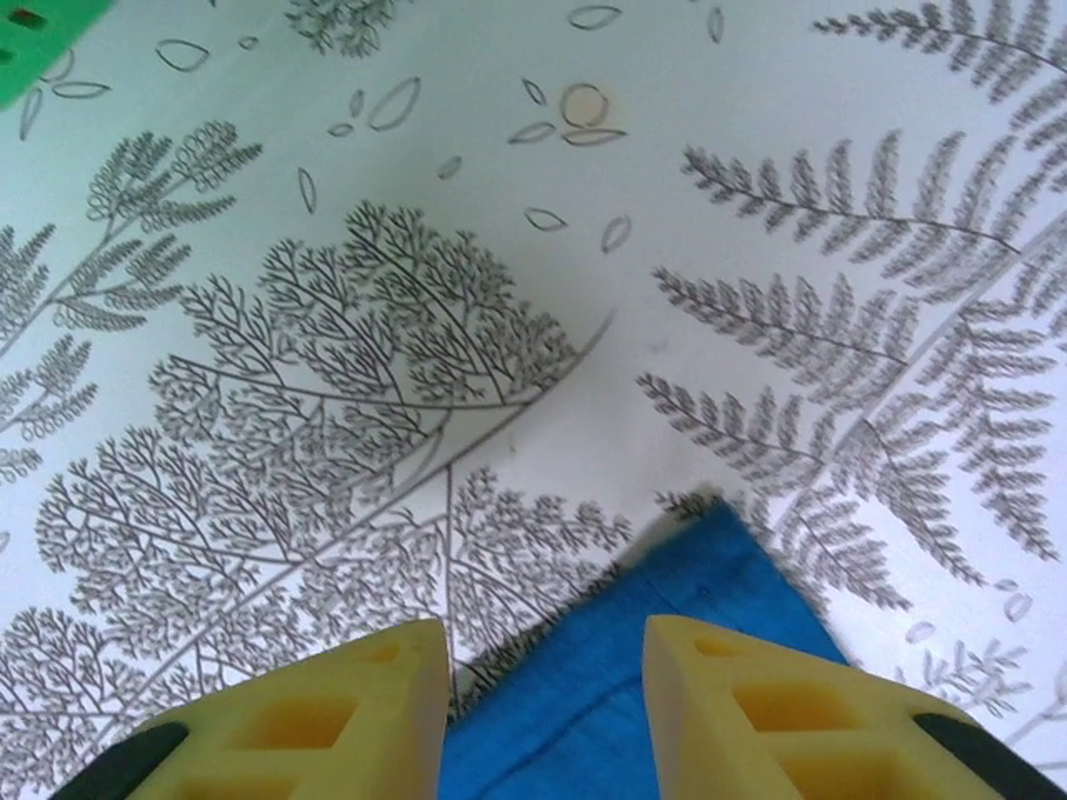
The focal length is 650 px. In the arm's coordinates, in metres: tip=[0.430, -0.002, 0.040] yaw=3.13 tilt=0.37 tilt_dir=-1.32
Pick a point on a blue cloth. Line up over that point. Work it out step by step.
Blue cloth: at (561, 732)
Spot straight below the gripper: (558, 585)
Error right in the image ≈ 0.000 m
Error up in the image ≈ -0.028 m
Image right, in the arm's axes = (cos(yaw), sin(yaw)) = (cos(3.13), sin(3.13)) = (-1.000, 0.012)
Image up, in the arm's axes = (-sin(yaw), cos(yaw)) = (-0.012, -1.000)
Move = error right * image right + error up * image up = 0.000 * (-1.000, 0.012) + (-0.028) * (-0.012, -1.000) = (0.000, 0.028) m
Goal = tip + move = (0.430, -0.002) + (0.000, 0.028) = (0.430, 0.026) m
Length of the move = sqrt(0.000^2 + 0.028^2) = 0.028 m
Lined up already (within 0.02 m)? 0.028 >= 0.02, so no
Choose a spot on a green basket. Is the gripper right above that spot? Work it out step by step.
Green basket: at (39, 29)
Spot straight below the gripper: (558, 585)
Error right in the image ≈ -0.074 m
Error up in the image ≈ 0.091 m
Image right, in the arm's axes = (cos(yaw), sin(yaw)) = (cos(3.13), sin(3.13)) = (-1.000, 0.012)
Image up, in the arm's axes = (-sin(yaw), cos(yaw)) = (-0.012, -1.000)
Move = error right * image right + error up * image up = -0.074 * (-1.000, 0.012) + 0.091 * (-0.012, -1.000) = (0.073, -0.092) m
Goal = tip + move = (0.430, -0.002) + (0.073, -0.092) = (0.503, -0.094) m
Length of the move = sqrt(0.073^2 + (-0.092)^2) = 0.117 m
Lined up (within 0.02 m)? 0.117 >= 0.02, so no
